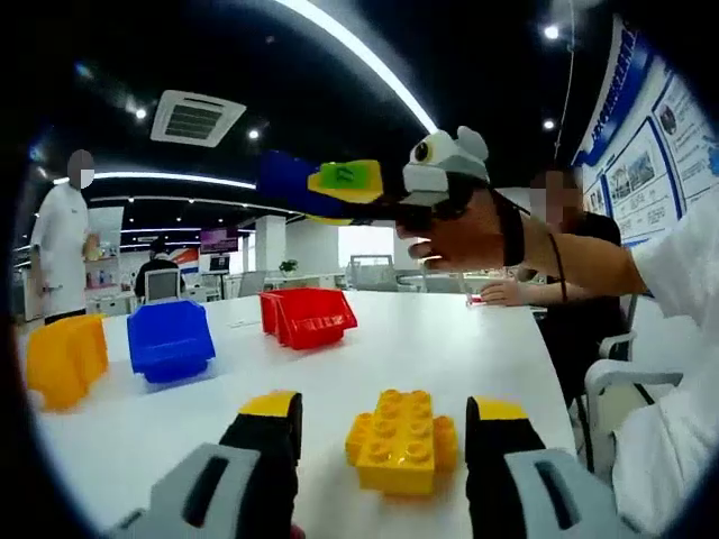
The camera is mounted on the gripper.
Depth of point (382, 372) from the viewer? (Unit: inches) 10.1
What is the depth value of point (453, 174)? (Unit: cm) 16.6
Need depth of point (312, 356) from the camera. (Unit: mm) 308
